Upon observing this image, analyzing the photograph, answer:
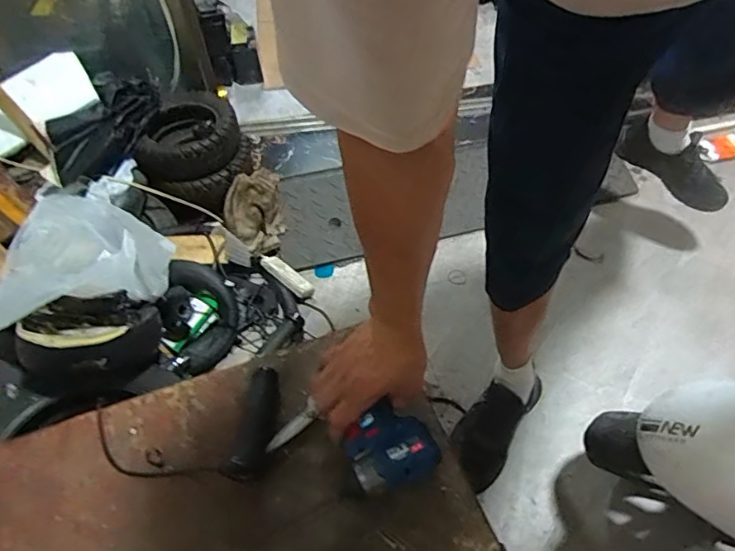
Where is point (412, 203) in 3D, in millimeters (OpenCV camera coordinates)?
(41, -63, 464)

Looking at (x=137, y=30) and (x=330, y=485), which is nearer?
(x=330, y=485)

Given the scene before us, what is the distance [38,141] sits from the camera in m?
1.147

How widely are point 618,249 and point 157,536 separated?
1159 millimetres

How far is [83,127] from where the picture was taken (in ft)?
3.801

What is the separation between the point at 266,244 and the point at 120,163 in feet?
1.195

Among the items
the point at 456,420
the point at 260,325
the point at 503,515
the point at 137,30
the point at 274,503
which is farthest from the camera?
the point at 137,30

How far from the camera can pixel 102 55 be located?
1.300m

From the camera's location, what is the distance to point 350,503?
59.3cm

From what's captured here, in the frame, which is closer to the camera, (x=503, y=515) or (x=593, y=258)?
(x=503, y=515)

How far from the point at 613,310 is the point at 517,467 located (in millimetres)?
457

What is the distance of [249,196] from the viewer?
1288 mm

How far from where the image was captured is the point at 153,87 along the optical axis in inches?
51.79

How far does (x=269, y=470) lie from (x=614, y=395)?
2.468 ft

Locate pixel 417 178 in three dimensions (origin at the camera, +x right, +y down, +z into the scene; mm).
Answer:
(44, -84, 457)

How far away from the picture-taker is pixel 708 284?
121.6cm

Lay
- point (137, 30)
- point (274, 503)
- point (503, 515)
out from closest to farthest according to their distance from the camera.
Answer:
point (274, 503), point (503, 515), point (137, 30)

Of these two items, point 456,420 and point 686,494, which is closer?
point 686,494

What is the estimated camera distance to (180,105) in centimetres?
133.2

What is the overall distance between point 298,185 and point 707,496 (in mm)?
1062

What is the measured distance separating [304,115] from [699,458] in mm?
1301

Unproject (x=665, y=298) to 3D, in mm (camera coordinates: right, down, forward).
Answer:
(700, 54, 1202)

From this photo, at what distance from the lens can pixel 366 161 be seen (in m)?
0.436
